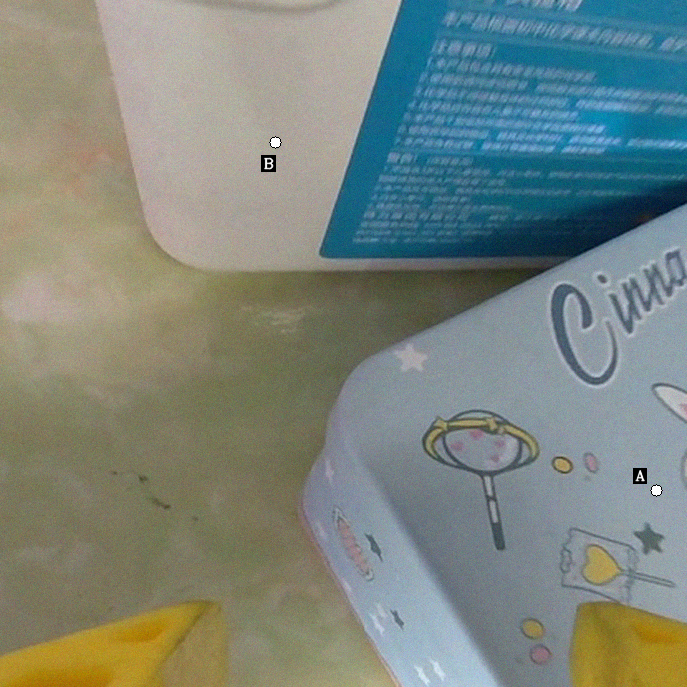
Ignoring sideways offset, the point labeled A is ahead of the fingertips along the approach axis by three centimetres.
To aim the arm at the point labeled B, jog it three centimetres to the left and five centimetres up.
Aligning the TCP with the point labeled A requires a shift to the right.
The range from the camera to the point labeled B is fifteen centimetres.
